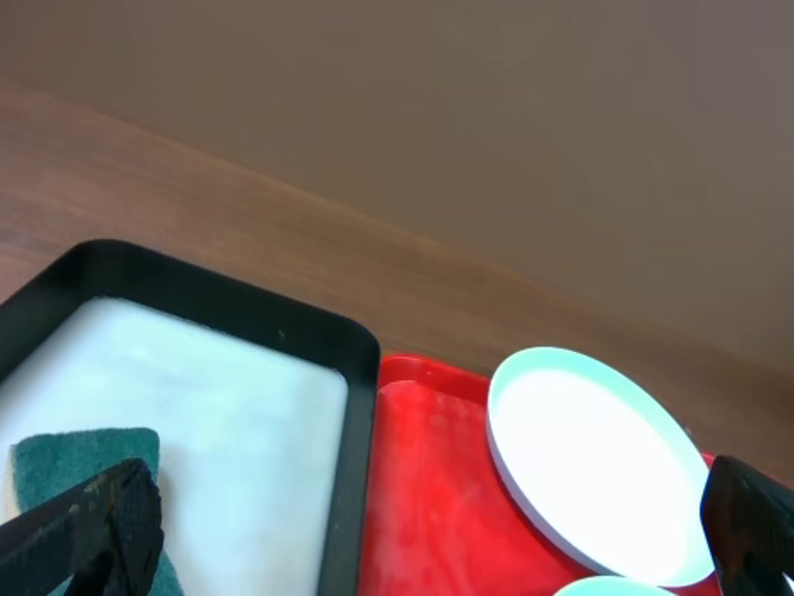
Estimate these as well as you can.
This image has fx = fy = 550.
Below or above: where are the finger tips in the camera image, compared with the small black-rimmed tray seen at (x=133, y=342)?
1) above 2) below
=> 2) below
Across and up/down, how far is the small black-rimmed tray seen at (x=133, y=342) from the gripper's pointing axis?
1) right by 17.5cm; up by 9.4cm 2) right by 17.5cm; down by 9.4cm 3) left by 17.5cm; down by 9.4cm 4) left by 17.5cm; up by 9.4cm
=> 3) left by 17.5cm; down by 9.4cm
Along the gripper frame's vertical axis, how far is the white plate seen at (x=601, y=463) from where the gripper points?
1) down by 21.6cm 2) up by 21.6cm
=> 1) down by 21.6cm
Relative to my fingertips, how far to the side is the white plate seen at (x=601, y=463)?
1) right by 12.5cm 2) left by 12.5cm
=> 1) right by 12.5cm
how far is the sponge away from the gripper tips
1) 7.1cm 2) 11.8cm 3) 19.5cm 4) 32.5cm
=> 3) 19.5cm
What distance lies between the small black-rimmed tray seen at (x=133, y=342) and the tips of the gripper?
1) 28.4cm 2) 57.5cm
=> 1) 28.4cm
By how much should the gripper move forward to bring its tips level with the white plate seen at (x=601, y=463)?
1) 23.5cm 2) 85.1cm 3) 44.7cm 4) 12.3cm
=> 1) 23.5cm
